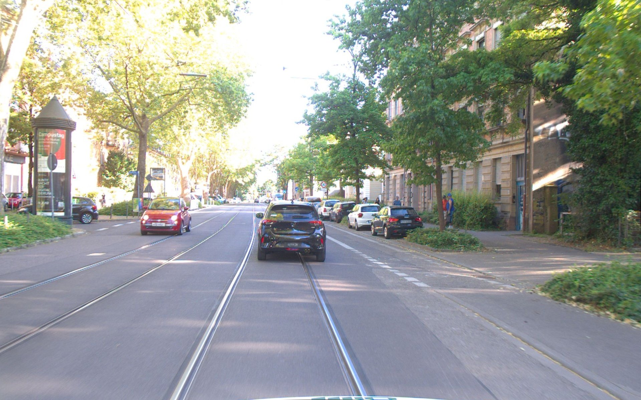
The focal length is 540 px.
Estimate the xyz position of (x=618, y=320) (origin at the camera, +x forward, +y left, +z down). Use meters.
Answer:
(7.33, -3.98, 1.60)

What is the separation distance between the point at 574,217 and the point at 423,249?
658 cm

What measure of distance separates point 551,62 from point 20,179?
5133 cm

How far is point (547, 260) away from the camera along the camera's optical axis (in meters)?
14.5

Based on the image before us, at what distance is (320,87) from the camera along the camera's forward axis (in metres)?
33.8

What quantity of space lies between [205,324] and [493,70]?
46.2 ft

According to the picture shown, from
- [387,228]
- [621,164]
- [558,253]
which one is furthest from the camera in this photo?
[387,228]

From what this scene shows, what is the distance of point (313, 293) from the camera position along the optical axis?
8.83 meters

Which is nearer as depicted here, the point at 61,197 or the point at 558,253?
the point at 558,253

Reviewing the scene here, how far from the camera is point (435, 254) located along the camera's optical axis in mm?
16875

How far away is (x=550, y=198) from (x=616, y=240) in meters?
5.85

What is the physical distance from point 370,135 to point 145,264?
23098 millimetres

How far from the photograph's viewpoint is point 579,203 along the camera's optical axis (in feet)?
66.3

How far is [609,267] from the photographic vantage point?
9.26m

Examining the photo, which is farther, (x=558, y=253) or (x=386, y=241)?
(x=386, y=241)

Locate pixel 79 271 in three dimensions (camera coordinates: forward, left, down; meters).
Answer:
(11.04, 5.04, 1.47)

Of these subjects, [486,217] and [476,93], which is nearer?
[476,93]

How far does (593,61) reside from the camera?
8481 millimetres

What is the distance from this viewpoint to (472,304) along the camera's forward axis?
8192 millimetres

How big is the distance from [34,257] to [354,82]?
82.2ft

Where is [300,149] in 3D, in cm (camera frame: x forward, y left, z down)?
(7963, 371, -667)

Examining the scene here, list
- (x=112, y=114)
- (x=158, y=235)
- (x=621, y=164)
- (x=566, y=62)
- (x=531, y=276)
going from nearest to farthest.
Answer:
(x=566, y=62), (x=531, y=276), (x=621, y=164), (x=158, y=235), (x=112, y=114)

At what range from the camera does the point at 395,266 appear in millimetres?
13113
